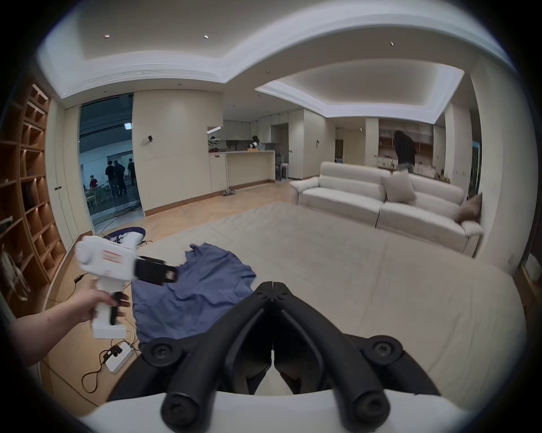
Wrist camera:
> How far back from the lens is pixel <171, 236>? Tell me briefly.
About 0.81 metres from the camera.
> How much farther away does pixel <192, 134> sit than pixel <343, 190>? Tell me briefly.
Around 0.36 metres, I think.
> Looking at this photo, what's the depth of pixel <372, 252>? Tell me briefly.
About 0.61 metres from the camera.
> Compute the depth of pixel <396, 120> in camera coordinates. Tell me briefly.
About 3.51 metres.
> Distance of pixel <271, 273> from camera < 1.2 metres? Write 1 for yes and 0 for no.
1
